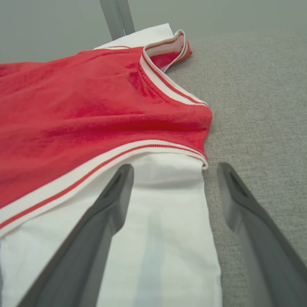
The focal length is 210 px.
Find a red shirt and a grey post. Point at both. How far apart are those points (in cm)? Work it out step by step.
Red shirt: at (43, 136), depth ≈ 17.0 cm
Grey post: at (116, 15), depth ≈ 55.4 cm
Gap across the image ≈ 35.7 cm
Depth gap = 55.4 - 17.0 = 38.4 cm
Straight-line distance = sqrt(gap across the image^2 + depth gap^2) = sqrt(35.7^2 + 38.4^2) = 52.4 cm
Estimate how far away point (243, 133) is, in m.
0.171
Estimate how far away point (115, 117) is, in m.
0.167
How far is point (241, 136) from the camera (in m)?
0.170
